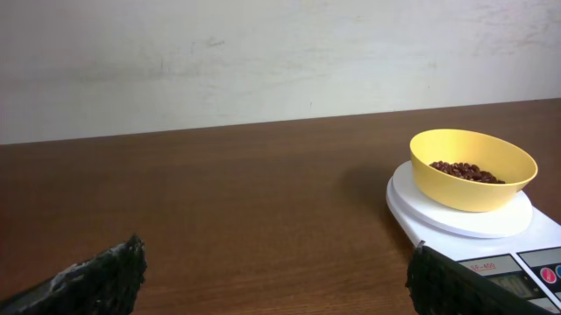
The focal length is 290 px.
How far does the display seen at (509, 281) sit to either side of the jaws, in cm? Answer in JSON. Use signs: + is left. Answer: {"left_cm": -20.3}
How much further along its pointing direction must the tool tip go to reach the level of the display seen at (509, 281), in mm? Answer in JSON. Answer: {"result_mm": 106}
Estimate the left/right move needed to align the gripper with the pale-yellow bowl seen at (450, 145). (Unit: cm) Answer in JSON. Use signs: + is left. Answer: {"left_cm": -21.7}
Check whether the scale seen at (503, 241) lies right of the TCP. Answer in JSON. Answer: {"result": true}
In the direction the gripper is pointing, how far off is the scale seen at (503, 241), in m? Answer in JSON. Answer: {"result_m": 0.146}
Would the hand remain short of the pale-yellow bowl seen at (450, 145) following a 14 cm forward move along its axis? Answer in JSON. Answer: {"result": true}
